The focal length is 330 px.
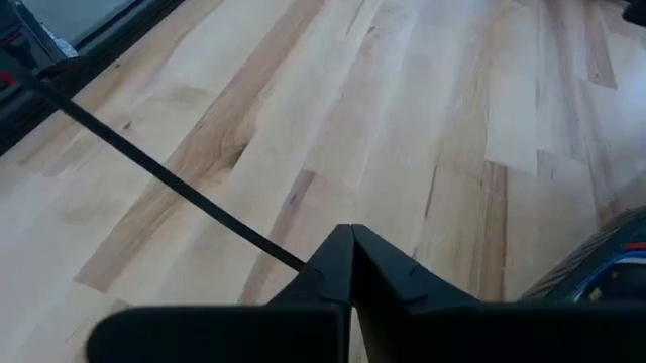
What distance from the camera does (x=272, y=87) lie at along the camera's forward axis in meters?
0.267

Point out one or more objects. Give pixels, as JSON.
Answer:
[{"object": "thin black zip-tie strap", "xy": [151, 160]}]

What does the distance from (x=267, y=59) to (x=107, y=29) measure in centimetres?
12.6

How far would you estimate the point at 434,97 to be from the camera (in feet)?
0.930

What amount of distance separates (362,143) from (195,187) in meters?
0.122

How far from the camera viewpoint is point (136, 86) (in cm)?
24.9

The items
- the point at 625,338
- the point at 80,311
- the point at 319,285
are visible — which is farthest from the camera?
the point at 80,311

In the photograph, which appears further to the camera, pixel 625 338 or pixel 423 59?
pixel 423 59

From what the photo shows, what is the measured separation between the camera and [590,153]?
26.8cm

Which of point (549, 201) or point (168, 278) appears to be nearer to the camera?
point (168, 278)

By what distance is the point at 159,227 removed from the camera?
193mm

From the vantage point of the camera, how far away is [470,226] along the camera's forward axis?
218 millimetres

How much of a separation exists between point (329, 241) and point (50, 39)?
0.867 ft

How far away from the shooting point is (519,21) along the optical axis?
0.371 meters

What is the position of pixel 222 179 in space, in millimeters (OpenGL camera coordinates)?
(-68, 3, -215)

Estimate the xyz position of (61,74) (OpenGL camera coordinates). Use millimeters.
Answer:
(-185, 78, -226)

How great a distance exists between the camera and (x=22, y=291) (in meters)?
0.166

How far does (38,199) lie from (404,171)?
9.15 inches
